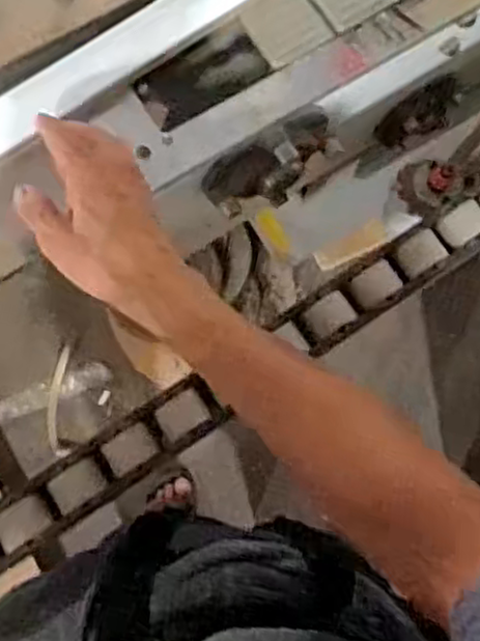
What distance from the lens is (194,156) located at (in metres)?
0.54

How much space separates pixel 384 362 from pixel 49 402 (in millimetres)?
672

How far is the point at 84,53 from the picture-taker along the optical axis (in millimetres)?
540

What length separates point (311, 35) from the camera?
22.15 inches

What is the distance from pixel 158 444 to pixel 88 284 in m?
0.13

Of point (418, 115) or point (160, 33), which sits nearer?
point (160, 33)

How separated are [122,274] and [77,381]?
41.34 inches

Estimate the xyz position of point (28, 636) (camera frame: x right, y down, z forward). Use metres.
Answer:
(-0.135, 0.198, 0.499)

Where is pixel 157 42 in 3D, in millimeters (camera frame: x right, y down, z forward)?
(-64, -217, 548)

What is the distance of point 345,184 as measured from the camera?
3.227 feet

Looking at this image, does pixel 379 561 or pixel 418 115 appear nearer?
pixel 379 561

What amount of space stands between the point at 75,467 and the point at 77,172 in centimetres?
19.7

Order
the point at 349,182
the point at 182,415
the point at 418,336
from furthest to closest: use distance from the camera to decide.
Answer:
1. the point at 418,336
2. the point at 349,182
3. the point at 182,415

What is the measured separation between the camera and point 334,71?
0.55m

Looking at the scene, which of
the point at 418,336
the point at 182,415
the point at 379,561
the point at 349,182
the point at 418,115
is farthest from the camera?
the point at 418,336

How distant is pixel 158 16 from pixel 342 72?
15.0 centimetres

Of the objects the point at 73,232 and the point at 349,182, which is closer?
the point at 73,232

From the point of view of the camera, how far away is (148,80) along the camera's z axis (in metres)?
0.55

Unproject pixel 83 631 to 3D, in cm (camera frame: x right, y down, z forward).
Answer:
(-9.7, 19.0, 48.6)

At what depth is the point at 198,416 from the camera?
51.9 centimetres

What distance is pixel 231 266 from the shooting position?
146.1 centimetres

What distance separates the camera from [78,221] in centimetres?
44.6

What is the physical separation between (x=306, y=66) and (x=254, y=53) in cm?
4.2
